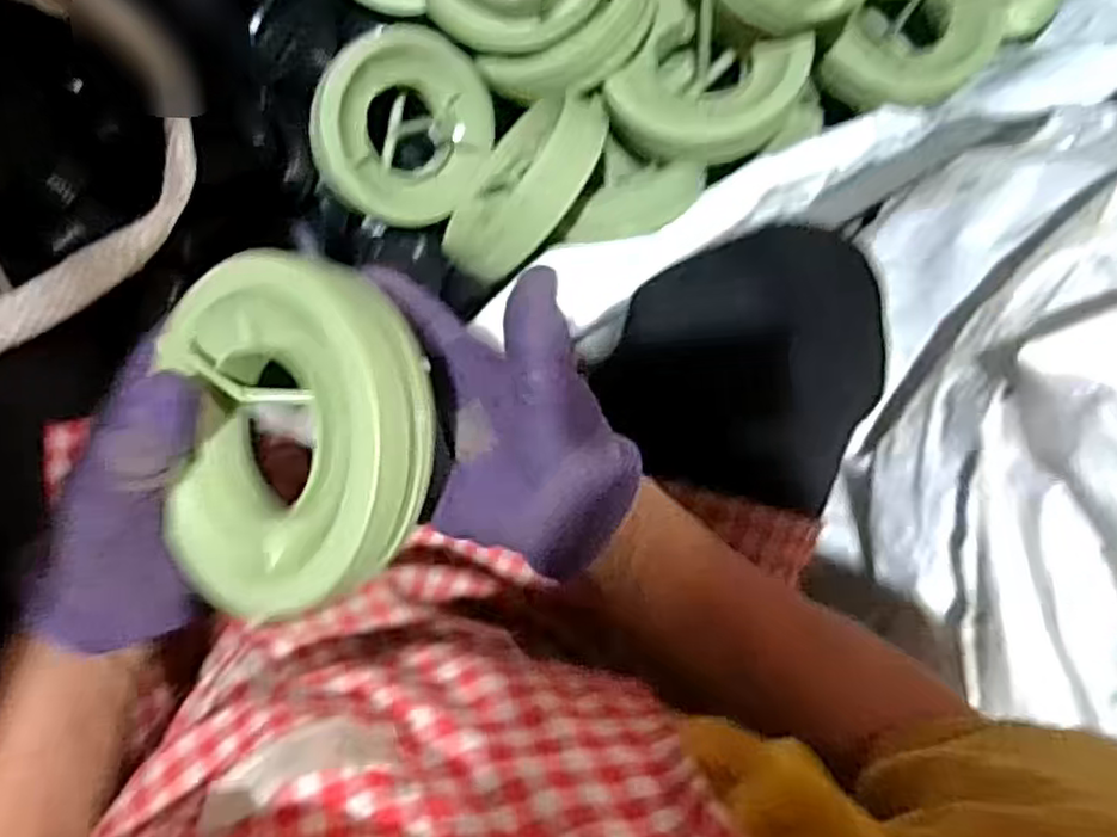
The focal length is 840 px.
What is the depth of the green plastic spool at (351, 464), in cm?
32.4
